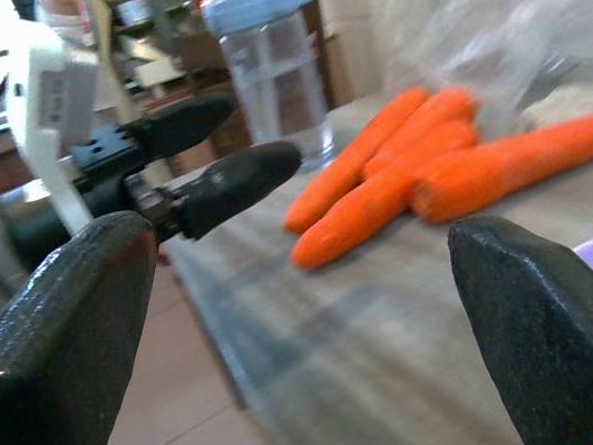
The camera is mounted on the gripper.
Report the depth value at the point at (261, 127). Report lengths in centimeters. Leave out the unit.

44.0

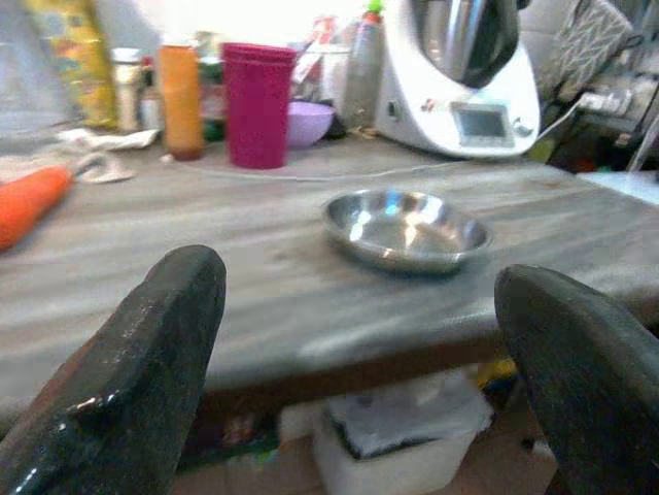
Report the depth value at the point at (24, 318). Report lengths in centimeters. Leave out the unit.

26.0

